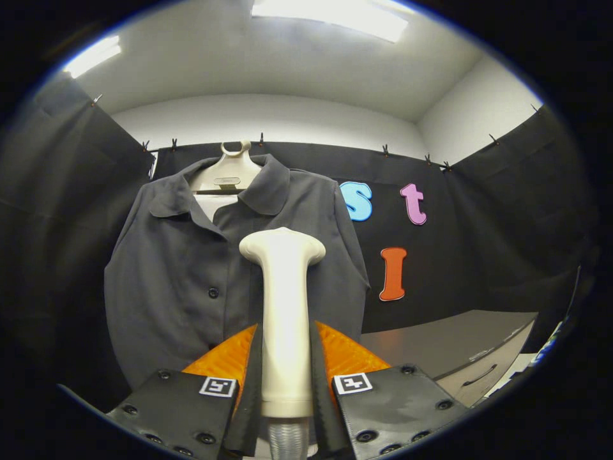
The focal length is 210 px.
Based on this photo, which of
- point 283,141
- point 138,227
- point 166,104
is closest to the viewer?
point 138,227

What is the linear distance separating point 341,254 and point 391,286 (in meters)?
0.85

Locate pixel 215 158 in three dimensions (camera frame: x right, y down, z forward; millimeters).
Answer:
(-190, -180, 394)

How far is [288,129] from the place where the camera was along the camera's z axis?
5.857 feet

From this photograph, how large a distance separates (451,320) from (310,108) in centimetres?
239.2

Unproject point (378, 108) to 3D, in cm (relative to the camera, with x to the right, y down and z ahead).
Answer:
(94.2, -174.4, 208.9)

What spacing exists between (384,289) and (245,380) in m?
1.07

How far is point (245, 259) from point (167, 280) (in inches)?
5.38

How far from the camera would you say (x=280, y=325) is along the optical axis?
0.12 meters

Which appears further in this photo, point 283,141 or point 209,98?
point 209,98

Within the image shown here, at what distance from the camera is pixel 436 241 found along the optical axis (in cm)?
111.7

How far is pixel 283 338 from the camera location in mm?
111

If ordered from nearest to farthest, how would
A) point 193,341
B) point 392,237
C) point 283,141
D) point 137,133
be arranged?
1. point 193,341
2. point 392,237
3. point 283,141
4. point 137,133

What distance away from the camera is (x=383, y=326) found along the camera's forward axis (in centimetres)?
94.7

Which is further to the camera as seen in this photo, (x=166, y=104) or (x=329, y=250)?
(x=166, y=104)

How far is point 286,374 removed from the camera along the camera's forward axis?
0.09 meters

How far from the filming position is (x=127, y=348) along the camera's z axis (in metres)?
0.19

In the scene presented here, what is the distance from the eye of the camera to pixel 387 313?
0.97m

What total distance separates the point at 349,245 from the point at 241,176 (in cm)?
24.2

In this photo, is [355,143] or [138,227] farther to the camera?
[355,143]

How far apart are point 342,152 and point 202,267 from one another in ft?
3.90

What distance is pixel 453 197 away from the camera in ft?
4.03

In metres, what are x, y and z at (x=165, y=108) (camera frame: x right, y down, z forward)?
(-1.562, -1.657, 1.602)
